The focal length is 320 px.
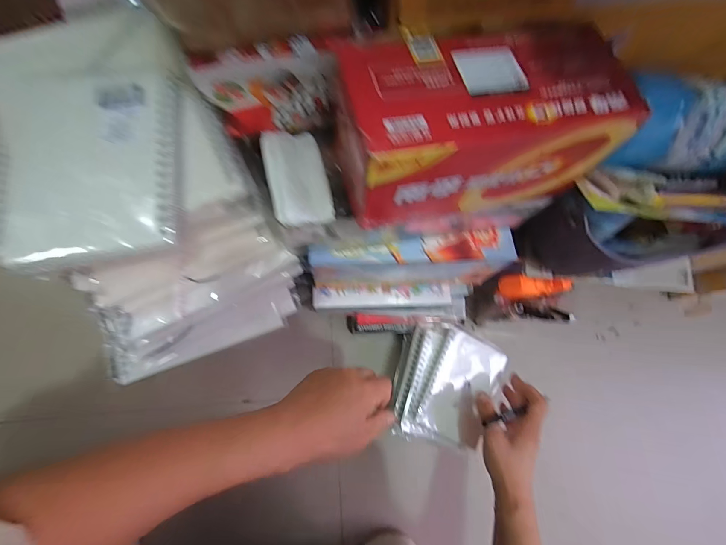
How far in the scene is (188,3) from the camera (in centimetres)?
18.3

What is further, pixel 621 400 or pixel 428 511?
pixel 621 400

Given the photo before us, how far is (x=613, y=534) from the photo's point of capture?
0.83m

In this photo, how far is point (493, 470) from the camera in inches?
15.34

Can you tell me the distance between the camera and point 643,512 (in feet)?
2.59

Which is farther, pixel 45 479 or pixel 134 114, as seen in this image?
pixel 134 114

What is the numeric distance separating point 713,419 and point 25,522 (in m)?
1.04

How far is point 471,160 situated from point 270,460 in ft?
0.88

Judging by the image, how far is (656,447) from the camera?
0.77 m

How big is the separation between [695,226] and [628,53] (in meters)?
0.22

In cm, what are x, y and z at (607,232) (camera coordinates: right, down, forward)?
(25.5, -4.2, 33.8)

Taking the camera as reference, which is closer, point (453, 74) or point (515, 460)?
point (453, 74)

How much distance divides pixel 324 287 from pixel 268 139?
0.19m

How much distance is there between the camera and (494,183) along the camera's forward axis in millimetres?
237

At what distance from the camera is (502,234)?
0.35 metres

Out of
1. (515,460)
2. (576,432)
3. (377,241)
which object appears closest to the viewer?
(377,241)

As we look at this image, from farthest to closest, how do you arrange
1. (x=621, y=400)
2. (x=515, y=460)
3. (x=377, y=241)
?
(x=621, y=400) > (x=515, y=460) > (x=377, y=241)

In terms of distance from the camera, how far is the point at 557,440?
0.97m

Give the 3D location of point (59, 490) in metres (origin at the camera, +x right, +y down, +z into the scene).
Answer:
(-0.176, 0.126, 0.187)

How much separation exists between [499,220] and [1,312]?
98.6 cm

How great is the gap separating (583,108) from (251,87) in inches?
8.98

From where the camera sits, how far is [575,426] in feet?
3.07

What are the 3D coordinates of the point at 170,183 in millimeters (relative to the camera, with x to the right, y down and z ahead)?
(-135, -62, 226)
